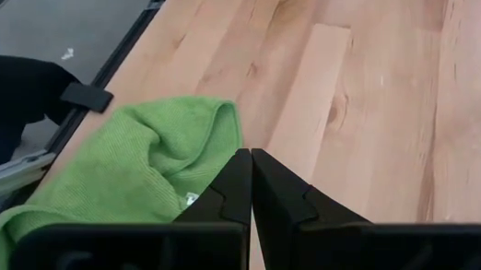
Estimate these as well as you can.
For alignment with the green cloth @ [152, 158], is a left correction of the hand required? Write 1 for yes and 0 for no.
1
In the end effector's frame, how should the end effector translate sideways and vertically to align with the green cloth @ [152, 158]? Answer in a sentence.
The gripper should go 7.3 centimetres to the left and 7.4 centimetres down.
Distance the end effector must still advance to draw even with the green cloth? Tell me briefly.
Something like 13.1 centimetres.
